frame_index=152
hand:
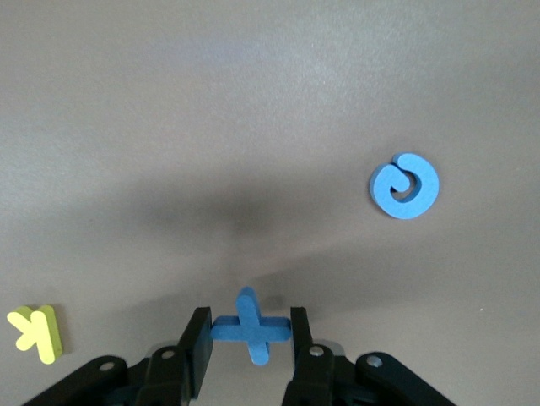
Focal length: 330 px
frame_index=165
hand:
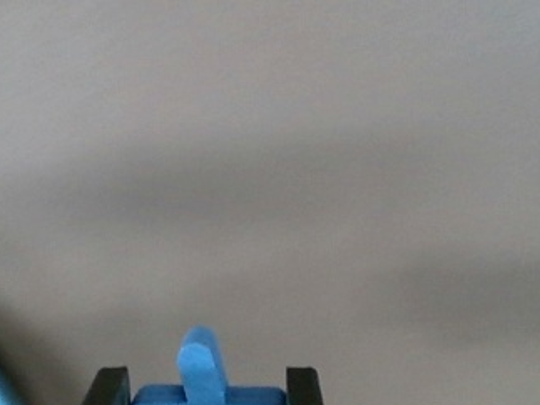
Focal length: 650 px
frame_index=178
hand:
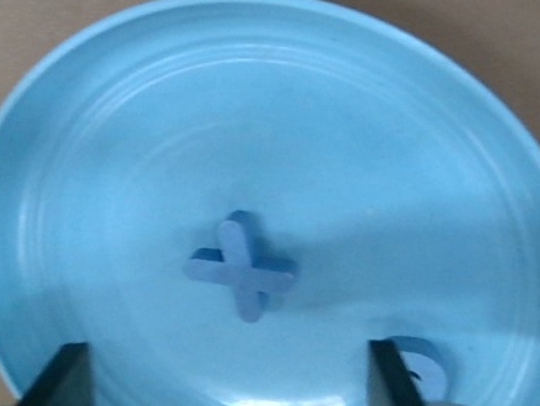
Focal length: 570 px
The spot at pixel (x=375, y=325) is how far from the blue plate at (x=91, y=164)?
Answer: Around 0.111 metres.
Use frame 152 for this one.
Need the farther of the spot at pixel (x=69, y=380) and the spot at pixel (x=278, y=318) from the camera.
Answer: The spot at pixel (x=278, y=318).
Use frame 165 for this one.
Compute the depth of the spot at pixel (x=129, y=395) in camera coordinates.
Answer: Around 0.158 metres.
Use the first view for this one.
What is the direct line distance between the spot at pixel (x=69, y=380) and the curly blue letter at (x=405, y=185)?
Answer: Around 0.156 metres.
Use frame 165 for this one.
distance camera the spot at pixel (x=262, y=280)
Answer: Around 0.250 metres.
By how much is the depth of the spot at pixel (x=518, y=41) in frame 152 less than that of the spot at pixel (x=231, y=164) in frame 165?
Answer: 0.089 metres.
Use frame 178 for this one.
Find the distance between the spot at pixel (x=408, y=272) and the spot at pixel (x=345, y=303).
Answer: Around 0.024 metres.
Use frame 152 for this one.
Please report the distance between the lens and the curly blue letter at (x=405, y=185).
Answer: Around 0.161 metres.
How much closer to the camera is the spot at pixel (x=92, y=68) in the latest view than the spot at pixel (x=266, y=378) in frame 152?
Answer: 0.026 metres.
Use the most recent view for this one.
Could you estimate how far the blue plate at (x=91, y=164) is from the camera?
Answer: Around 0.192 metres.
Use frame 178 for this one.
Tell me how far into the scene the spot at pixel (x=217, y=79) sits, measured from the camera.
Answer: Around 0.174 metres.
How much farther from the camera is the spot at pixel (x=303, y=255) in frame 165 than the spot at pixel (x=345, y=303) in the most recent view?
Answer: 0.050 metres.
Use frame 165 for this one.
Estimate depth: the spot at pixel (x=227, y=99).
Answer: Around 0.237 metres.
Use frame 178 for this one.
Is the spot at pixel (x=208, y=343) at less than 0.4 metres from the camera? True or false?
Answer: True.
